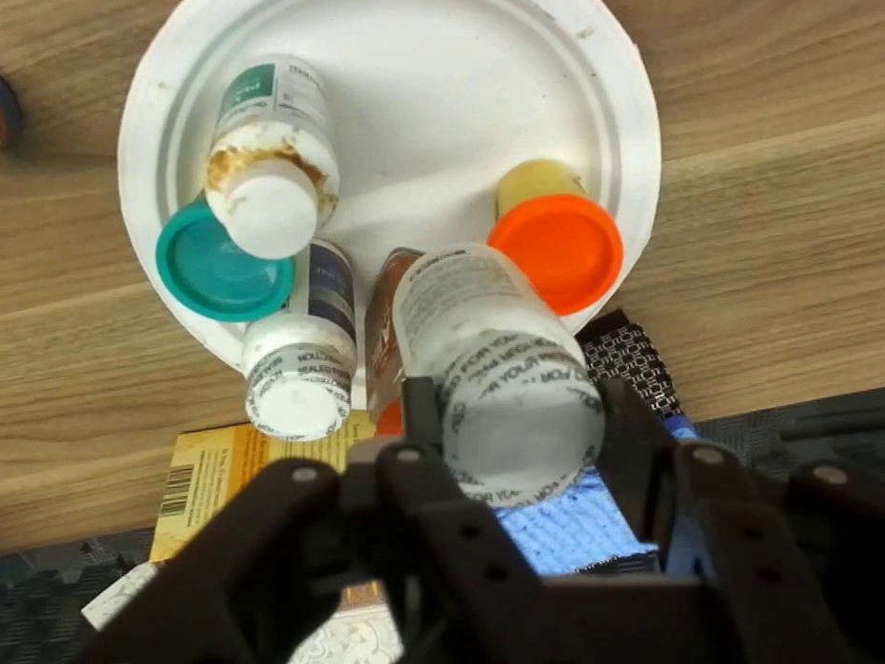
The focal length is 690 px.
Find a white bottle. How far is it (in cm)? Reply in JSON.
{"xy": [272, 161], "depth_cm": 20.2}
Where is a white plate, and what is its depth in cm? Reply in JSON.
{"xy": [483, 74], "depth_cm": 27.2}
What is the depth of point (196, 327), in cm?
31.9
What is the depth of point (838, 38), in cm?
27.2
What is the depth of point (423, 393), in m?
0.155
